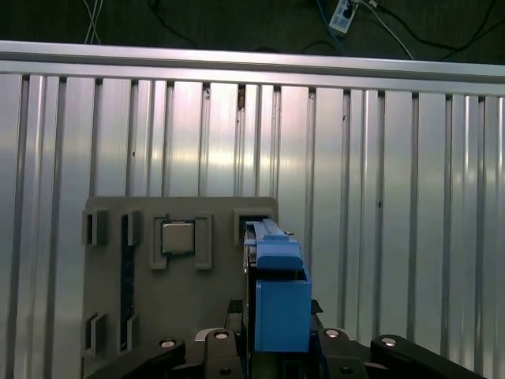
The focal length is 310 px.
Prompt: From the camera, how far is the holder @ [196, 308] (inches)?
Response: About 13.1 inches.

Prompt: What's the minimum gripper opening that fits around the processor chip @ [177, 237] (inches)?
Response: About 1.3 inches.

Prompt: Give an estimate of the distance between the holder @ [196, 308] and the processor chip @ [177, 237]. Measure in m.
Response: About 0.079 meters.

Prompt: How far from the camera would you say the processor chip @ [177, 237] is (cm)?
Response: About 32.6 centimeters.

